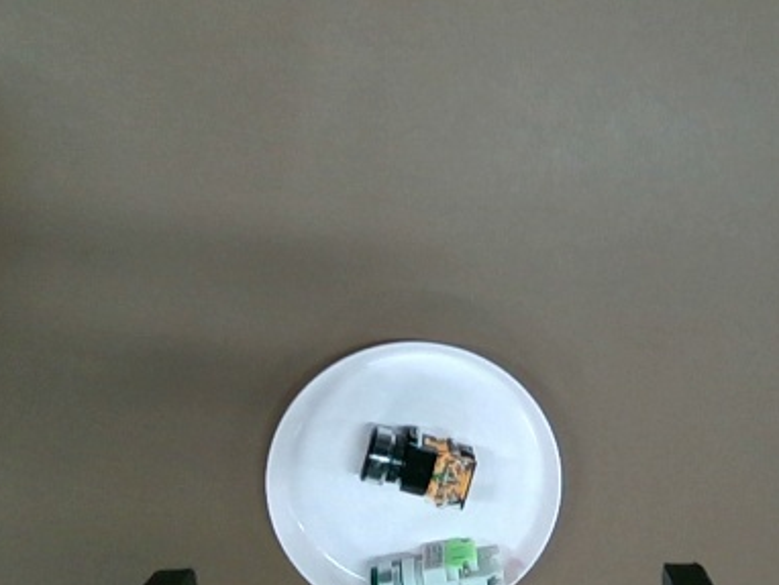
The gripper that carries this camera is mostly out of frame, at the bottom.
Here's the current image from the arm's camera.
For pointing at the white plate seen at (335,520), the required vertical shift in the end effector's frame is down.
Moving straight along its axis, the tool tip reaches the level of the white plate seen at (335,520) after 33.0 centimetres.
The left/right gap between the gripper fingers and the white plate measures 8.0 centimetres left.
